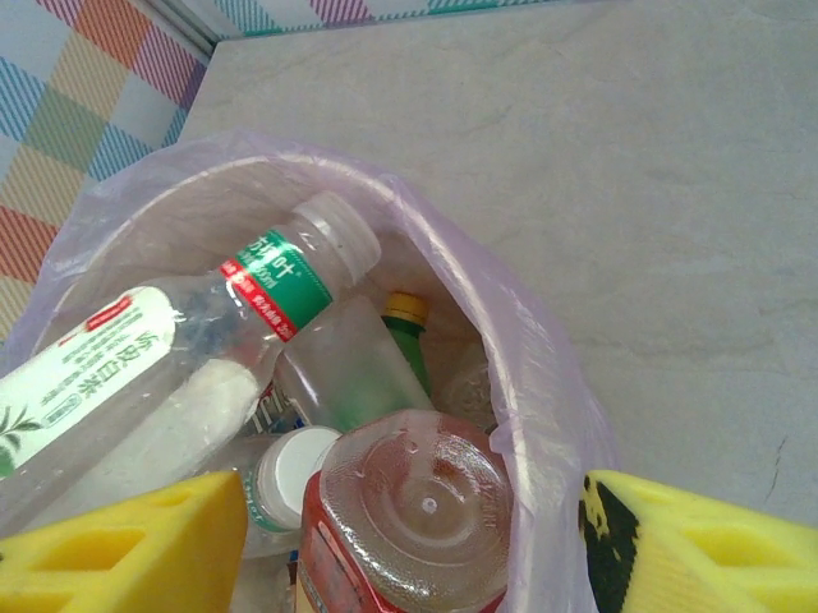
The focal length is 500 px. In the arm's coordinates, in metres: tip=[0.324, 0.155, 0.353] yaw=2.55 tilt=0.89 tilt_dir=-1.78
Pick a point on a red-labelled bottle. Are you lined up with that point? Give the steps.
Red-labelled bottle: pixel (422, 524)
Spot straight below the gripper: (502, 493)
Offset right in the picture ≈ -0.021 m
Offset up in the picture ≈ -0.008 m
Picture right, in the arm's axes = (cos(yaw), sin(yaw)) = (cos(2.55), sin(2.55)) = (-0.830, 0.558)
Picture up, in the arm's axes = (-sin(yaw), cos(yaw)) = (-0.558, -0.830)
Move = offset right · picture right + offset up · picture up = -0.021 · (-0.830, 0.558) + (-0.008) · (-0.558, -0.830) = (0.022, -0.005) m
New position = tip + move = (0.324, 0.155) + (0.022, -0.005) = (0.346, 0.150) m
Length of the move = √(0.022² + (-0.005)²) = 0.023 m
Lined up (within 0.02 m)? 0.023 ≥ 0.02, so no
